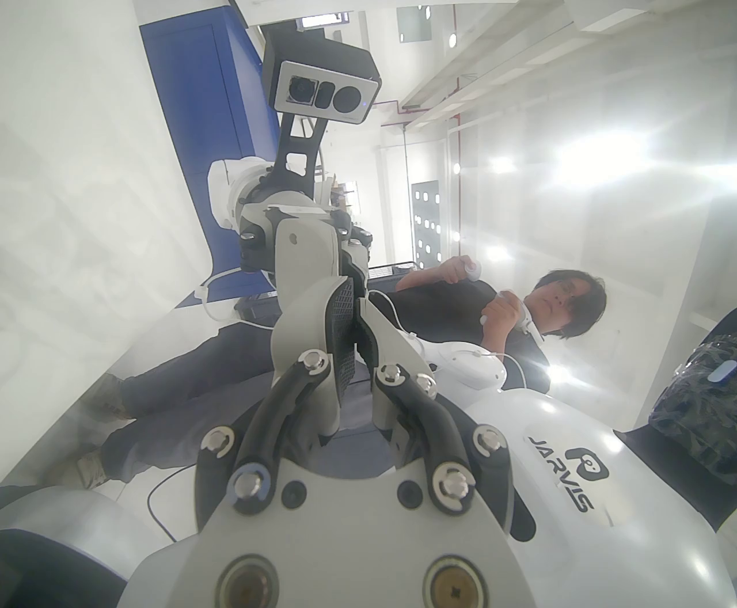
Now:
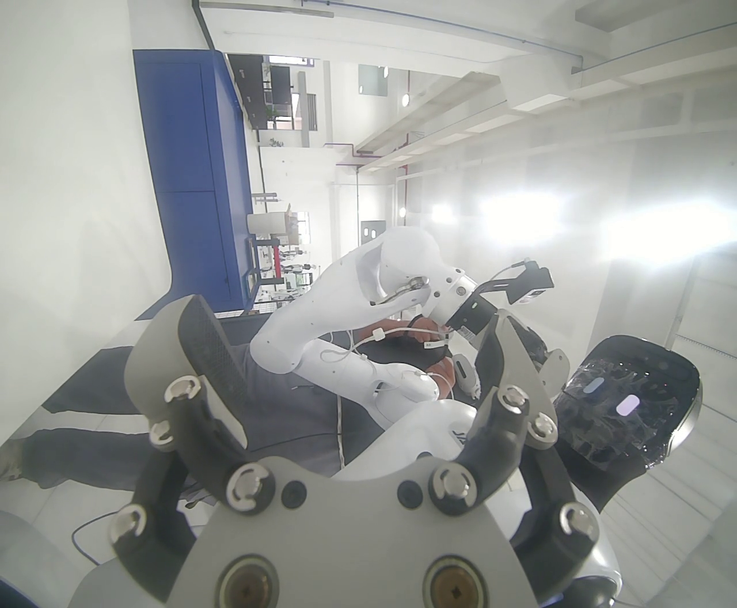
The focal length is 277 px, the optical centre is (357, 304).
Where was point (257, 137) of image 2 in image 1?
hidden
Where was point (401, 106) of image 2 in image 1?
[448, 48]
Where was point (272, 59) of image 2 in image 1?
[305, 22]
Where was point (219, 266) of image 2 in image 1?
hidden
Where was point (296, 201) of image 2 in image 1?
[342, 171]
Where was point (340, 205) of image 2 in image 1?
[388, 170]
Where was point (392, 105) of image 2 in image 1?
[438, 49]
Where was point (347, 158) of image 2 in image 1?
[392, 117]
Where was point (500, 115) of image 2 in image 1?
[566, 40]
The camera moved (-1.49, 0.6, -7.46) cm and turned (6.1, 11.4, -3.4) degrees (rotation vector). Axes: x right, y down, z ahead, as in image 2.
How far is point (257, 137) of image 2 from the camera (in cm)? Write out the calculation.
Same point in image 1: hidden, so can't triangulate
Depth by eye ≈ 643.3 cm
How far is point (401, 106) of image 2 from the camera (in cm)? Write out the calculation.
Same point in image 1: (448, 48)
Lens distortion: too large to triangulate
Depth by eye ≈ 591.0 cm
